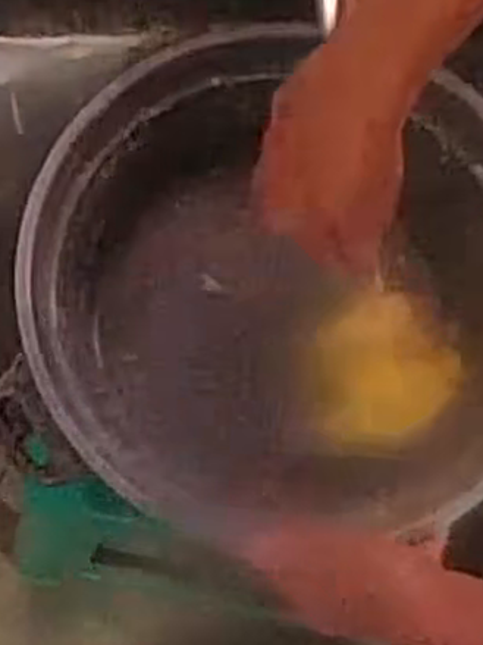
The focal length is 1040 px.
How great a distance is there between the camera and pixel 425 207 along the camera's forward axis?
67.5 cm

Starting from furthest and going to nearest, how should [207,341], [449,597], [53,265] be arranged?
[207,341], [53,265], [449,597]

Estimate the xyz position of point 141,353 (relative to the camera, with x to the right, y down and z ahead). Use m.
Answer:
(-0.066, 0.021, 0.682)

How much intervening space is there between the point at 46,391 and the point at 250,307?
0.19 metres

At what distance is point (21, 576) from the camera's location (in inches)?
42.36

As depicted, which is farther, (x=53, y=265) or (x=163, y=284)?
(x=163, y=284)

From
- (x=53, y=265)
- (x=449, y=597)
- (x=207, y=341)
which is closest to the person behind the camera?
(x=449, y=597)

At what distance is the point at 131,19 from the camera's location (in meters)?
0.78

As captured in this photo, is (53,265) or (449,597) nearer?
(449,597)

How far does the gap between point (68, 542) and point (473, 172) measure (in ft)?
2.01

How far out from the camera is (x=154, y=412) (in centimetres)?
66.2

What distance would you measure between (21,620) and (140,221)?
541 millimetres

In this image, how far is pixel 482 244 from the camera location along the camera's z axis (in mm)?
676

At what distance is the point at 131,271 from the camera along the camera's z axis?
0.70 metres

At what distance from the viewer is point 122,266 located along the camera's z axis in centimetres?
70.4

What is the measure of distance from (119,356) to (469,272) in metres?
0.23

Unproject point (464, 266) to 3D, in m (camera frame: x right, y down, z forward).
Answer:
(0.138, -0.033, 0.677)

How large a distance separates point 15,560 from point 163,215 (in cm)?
51.6

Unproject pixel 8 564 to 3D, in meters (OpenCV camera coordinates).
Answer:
(-0.252, 0.262, 1.084)

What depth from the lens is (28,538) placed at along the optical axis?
42.10 inches

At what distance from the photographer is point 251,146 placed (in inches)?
27.62

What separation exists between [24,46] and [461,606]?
1.716 feet
